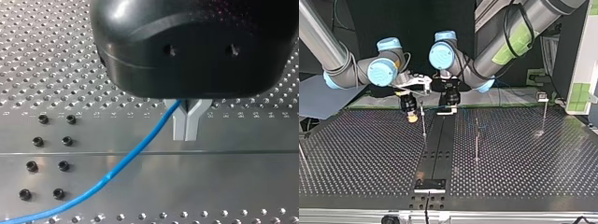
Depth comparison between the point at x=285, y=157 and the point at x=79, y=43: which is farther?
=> the point at x=79, y=43
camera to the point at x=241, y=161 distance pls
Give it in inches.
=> 12.3 inches
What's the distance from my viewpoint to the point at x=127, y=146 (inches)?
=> 12.4 inches
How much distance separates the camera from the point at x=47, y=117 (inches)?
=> 13.2 inches
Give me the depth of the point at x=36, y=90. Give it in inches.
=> 14.2 inches
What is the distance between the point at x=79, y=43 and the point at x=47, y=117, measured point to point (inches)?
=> 5.6 inches
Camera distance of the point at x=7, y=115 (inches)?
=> 13.1 inches
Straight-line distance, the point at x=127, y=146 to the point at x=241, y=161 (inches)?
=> 5.1 inches
